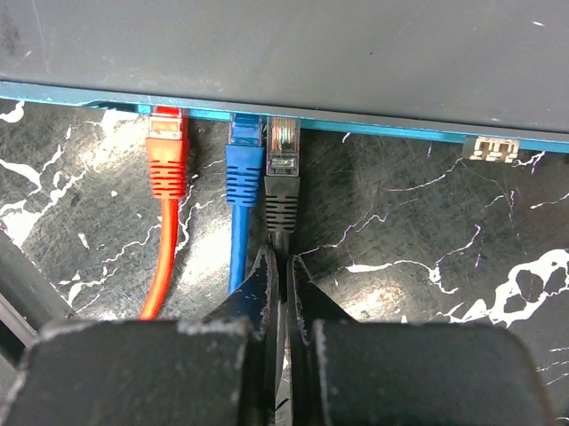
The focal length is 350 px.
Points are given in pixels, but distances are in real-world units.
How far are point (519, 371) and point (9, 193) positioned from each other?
184mm

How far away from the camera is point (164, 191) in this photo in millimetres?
126

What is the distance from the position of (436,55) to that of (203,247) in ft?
0.370

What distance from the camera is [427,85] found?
9.5 cm

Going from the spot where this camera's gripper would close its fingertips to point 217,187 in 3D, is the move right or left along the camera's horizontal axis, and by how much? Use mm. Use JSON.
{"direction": "left", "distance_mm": 28}

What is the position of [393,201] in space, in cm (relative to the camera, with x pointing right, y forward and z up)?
(4.4, 14.6, 0.6)

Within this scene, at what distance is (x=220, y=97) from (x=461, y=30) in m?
0.067

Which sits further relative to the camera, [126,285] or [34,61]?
[126,285]

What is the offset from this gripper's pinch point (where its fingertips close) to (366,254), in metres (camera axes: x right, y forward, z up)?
(0.036, 0.003, 0.003)

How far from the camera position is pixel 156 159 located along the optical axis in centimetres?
12.2

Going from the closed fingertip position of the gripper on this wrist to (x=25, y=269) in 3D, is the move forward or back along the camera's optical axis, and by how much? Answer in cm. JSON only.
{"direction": "forward", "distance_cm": 2.4}

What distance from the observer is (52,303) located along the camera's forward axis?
0.179 m

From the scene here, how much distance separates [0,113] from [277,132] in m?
0.116

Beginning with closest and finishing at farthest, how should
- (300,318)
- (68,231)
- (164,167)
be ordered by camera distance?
(300,318) < (164,167) < (68,231)

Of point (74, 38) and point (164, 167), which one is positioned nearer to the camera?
point (74, 38)

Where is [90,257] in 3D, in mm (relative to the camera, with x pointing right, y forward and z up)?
(-88, 154, -18)

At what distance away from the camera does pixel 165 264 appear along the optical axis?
0.136 meters

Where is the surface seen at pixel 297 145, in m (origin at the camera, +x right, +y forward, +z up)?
(0.003, 0.123, 0.025)

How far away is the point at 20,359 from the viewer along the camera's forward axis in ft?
0.558

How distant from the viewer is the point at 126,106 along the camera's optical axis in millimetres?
122

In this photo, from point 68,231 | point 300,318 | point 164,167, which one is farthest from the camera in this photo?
point 68,231

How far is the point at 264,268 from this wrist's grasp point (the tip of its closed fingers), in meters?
0.029

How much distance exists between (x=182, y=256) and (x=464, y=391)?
0.452ft

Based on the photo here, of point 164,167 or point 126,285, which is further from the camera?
point 126,285

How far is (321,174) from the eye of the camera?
5.67 inches

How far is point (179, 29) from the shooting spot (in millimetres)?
92
